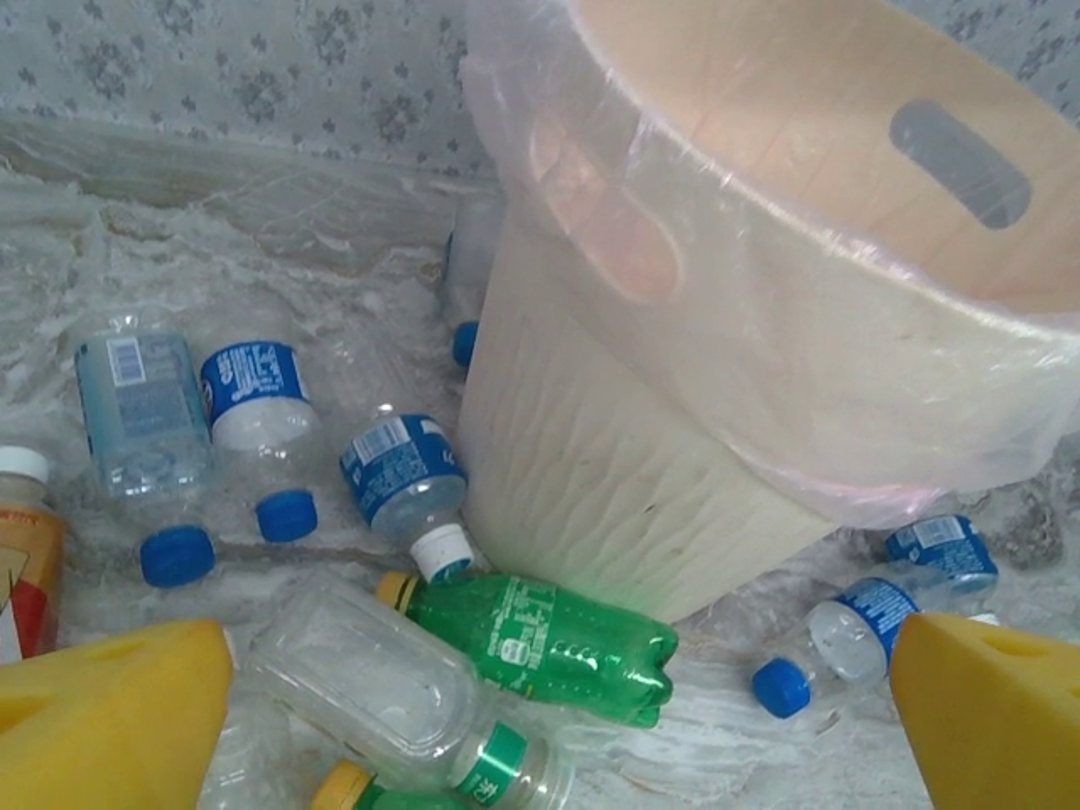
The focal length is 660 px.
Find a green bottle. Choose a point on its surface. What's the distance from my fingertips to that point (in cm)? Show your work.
Where the fingertips would meet: at (557, 655), depth ≈ 9.3 cm
Green bottle: at (552, 645), depth ≈ 33.2 cm
Forward = object depth - fingertip depth = 33.2 - 9.3 = 23.9 cm
Right of the fingertips ≈ 0.1 cm
Down from the fingertips ≈ 8.5 cm
Distance = sqrt(forward^2 + right^2 + down^2) = sqrt(23.9^2 + 0.1^2 + 8.5^2) = 25.4 cm
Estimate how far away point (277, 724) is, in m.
0.328
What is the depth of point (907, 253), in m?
0.376
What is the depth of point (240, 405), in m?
0.368
